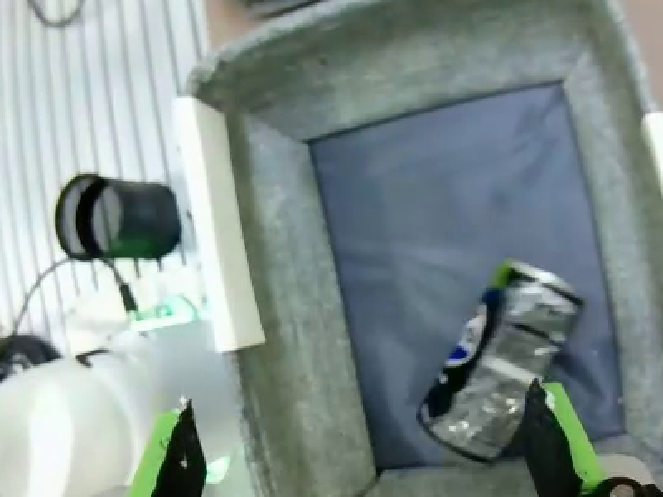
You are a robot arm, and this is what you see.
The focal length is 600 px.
How far off is the basket at column 257, row 277 from whoever took this picture?
=> approx. 34 cm
What's the depth to the spot at pixel column 290, row 492?
=> approx. 31 cm
Could you estimate how far the spot at pixel column 159, row 300 is from the camera?
=> approx. 57 cm
Where along the depth axis is the spot at pixel column 448, row 211, counting from the camera?
=> approx. 35 cm
What is the depth value of the spot at pixel column 174, row 183?
=> approx. 60 cm
In terms of depth, which comes first from the camera: the spot at pixel column 400, row 131 or the spot at pixel column 544, row 310?
=> the spot at pixel column 544, row 310
how far apart the basket at column 257, row 277 and the spot at pixel column 448, row 211
=> approx. 12 cm
how far away is the spot at pixel column 488, row 181 from the camera in this shot
=> approx. 35 cm
